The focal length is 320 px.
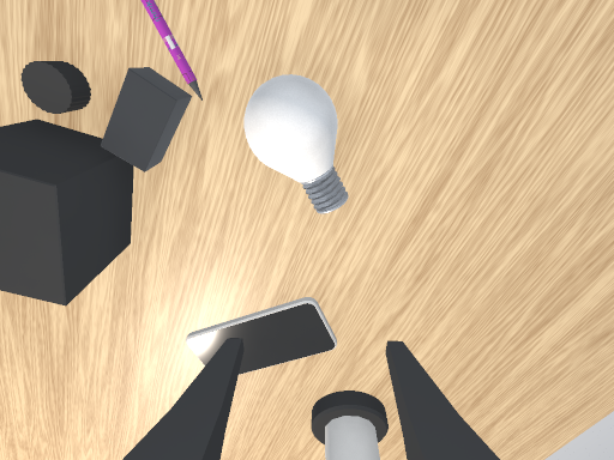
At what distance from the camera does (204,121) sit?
22.6 cm

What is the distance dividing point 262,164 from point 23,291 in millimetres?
176

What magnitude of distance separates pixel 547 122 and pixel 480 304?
165mm

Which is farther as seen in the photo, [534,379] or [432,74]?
[534,379]

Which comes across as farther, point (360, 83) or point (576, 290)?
point (576, 290)

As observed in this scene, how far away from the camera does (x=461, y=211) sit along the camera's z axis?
0.253 meters

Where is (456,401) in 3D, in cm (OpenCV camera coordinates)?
(17.3, 20.0, 36.6)

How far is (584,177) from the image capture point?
0.775ft

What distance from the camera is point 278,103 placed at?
0.169m

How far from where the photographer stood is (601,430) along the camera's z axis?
1.655 meters

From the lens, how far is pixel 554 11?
0.620ft

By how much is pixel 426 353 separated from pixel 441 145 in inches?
8.61

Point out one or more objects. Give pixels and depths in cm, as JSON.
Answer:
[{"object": "block", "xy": [144, 117], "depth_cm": 20.0}, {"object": "box", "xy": [59, 210], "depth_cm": 17.3}, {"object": "cap", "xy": [55, 86], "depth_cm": 20.0}, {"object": "phone", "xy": [270, 336], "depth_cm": 31.4}, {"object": "bulb", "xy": [298, 135], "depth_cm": 17.2}]

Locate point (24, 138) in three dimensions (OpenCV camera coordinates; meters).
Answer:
(-0.178, -0.058, 0.198)

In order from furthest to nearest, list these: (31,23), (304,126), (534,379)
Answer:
(534,379), (31,23), (304,126)

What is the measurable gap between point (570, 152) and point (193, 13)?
27.4 centimetres

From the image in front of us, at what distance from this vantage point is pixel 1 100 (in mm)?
224

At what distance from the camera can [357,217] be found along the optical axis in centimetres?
25.8
